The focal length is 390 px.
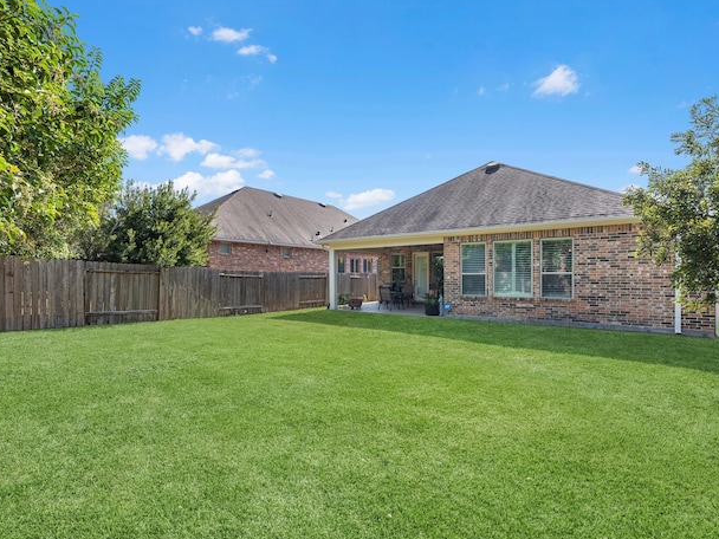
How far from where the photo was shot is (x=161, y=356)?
23.5 ft

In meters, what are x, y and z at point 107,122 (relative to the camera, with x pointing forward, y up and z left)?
(4.64, 1.72, 2.95)

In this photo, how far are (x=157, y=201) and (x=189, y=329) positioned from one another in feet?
16.7

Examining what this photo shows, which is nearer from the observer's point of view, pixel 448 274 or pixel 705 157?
pixel 705 157

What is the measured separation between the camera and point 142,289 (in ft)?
40.9

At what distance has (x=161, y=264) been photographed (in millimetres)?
12797

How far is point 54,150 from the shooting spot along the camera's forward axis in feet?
13.0

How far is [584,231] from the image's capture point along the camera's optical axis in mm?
10450

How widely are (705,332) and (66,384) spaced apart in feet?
41.2

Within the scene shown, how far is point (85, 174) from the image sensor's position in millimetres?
5186

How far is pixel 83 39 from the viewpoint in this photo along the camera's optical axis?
471 centimetres

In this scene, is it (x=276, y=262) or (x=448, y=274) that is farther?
(x=276, y=262)

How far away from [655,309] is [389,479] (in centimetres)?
970

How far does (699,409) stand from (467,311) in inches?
318

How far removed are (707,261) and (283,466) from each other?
14.1 ft

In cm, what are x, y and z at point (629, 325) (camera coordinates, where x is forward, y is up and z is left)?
(991, -142, -684)

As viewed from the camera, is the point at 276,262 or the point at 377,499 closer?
the point at 377,499

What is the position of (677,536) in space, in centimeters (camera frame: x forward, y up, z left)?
(234, -160, -190)

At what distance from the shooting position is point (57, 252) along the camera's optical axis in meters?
11.4

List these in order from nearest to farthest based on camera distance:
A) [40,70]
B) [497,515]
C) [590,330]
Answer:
[497,515], [40,70], [590,330]

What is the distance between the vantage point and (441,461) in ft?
10.6

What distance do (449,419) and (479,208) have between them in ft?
32.4

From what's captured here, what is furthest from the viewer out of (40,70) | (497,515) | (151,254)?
(151,254)
